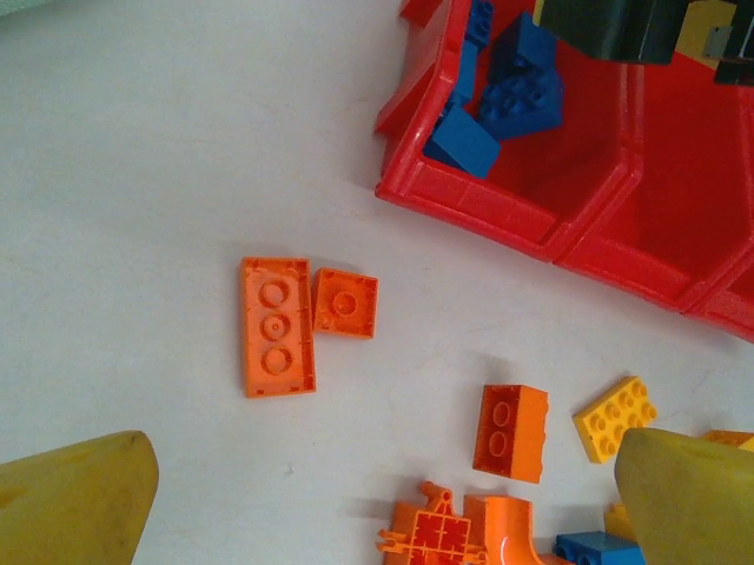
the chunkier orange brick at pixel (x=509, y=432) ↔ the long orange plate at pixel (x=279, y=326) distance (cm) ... 13.1
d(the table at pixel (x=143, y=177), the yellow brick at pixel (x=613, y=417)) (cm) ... 30.4
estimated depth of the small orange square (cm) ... 23.8
